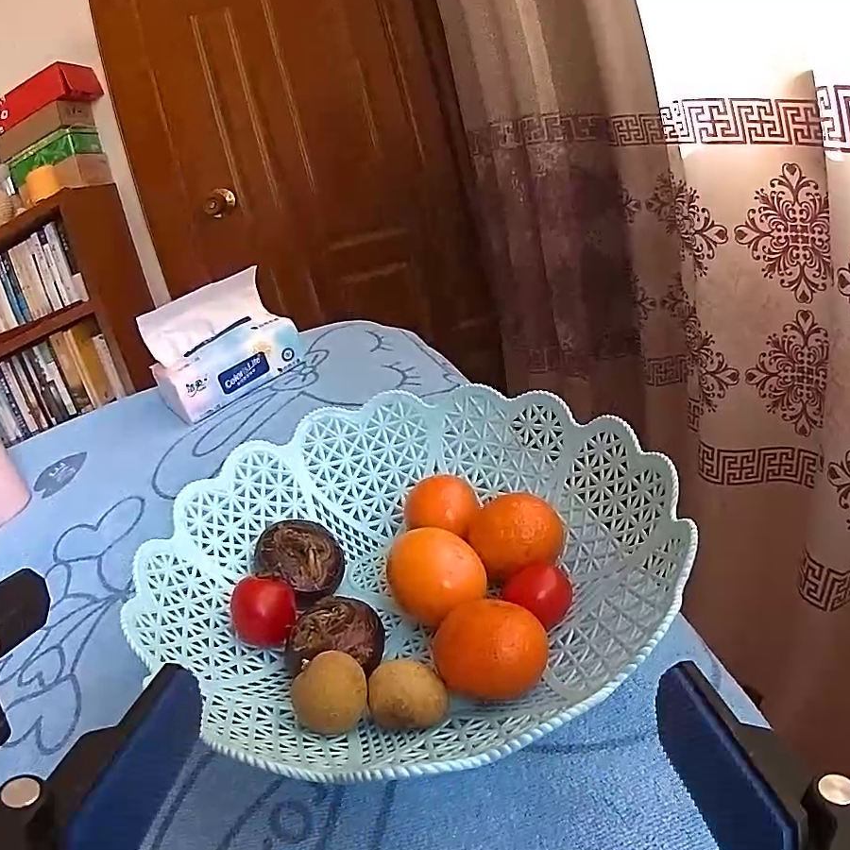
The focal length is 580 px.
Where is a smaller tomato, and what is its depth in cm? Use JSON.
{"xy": [536, 586], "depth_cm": 21.2}
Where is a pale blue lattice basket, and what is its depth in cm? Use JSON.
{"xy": [348, 467], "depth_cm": 29.6}
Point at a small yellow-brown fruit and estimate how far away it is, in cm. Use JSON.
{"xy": [327, 692], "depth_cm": 18.0}
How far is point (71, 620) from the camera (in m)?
0.28
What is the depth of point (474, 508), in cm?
25.2
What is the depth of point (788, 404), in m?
0.55
